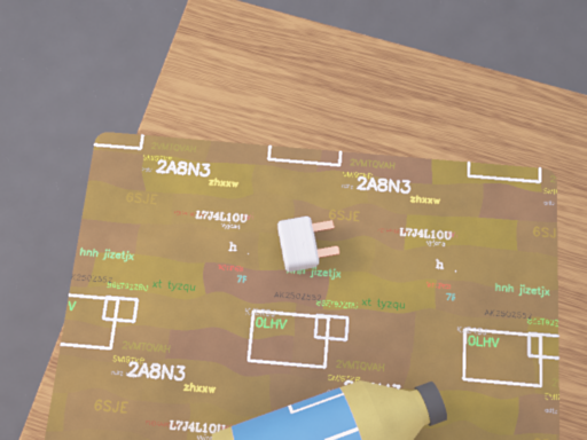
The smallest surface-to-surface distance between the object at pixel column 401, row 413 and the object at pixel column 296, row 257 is 9.9 cm.
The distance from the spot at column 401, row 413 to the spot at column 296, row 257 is 14.6 cm.
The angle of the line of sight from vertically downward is 16 deg.
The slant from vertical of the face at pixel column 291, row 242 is 90 deg.
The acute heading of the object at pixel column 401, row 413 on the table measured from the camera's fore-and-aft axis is 69 deg.
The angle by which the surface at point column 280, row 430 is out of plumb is 56 deg.
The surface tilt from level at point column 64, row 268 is 0 deg.
